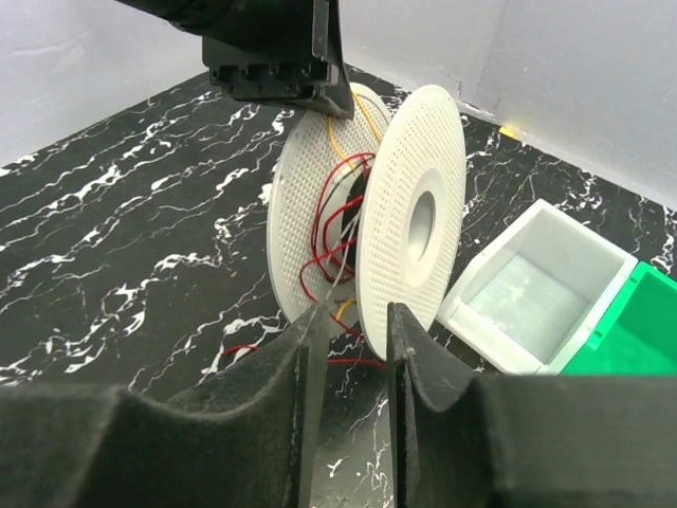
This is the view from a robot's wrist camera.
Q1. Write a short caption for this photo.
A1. A robot gripper faces a pale spool of loose, colourful wires on a dark marbled surface.

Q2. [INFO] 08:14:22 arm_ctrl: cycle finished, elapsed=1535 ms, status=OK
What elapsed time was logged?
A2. The logged elapsed time was 1535 ms.

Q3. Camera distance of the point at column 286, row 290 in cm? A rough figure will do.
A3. 31 centimeters

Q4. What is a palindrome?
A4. A palindrome is a word or phrase that reads the same forwards and backwards, such as "level".

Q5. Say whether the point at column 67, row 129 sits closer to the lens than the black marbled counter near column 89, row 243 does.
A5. Nope

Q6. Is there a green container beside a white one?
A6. Yes, there is

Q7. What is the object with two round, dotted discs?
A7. A spool of wire

